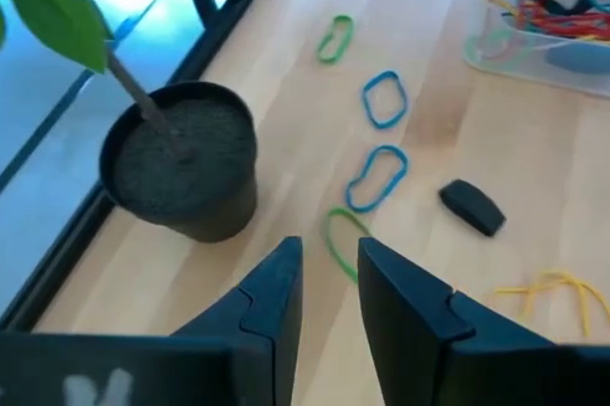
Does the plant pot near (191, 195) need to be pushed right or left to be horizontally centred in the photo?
right
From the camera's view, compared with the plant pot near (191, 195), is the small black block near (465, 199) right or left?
right
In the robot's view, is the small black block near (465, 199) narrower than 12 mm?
No
